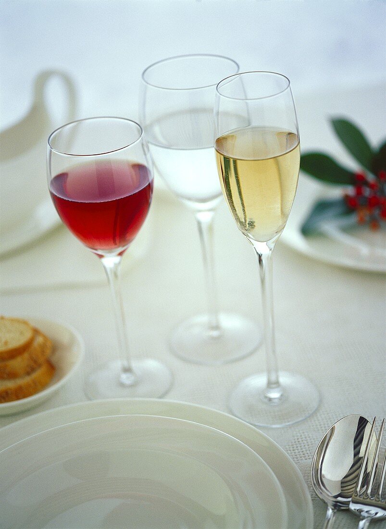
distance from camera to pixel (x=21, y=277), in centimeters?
~78.0 centimeters
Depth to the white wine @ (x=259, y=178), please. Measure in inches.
~21.9 inches
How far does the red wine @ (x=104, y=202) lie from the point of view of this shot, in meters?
~0.595 meters
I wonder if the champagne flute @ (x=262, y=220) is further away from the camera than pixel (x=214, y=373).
No
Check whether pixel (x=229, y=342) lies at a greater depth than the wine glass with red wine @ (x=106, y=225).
Yes
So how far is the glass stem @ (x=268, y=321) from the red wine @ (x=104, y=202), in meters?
~0.136 meters
